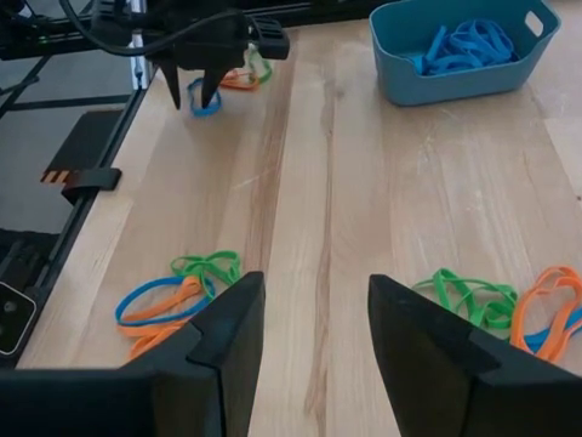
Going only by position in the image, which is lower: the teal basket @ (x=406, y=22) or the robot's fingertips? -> The robot's fingertips are lower in the image.
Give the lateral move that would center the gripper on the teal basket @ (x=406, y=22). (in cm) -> About 11.7 centimeters to the right.
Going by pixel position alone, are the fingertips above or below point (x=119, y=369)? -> In the photo, the fingertips are above point (x=119, y=369).
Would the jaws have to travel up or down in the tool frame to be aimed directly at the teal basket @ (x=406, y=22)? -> It's up.
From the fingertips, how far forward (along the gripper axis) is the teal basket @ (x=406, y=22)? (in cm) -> That'd be 35.6 centimeters.
